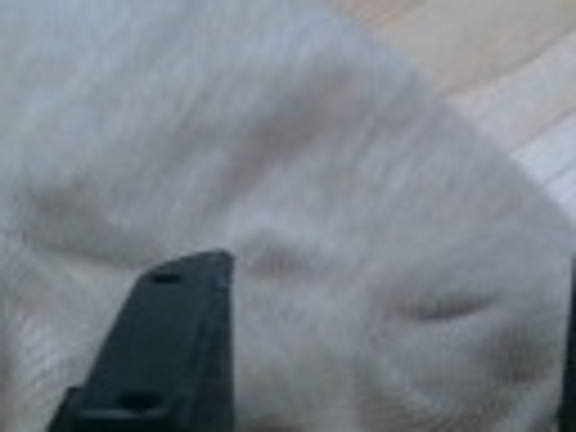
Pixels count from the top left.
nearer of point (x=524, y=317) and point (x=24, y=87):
Point (x=524, y=317).
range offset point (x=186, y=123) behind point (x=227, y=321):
3 centimeters.
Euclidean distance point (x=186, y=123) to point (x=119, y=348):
5 centimeters.
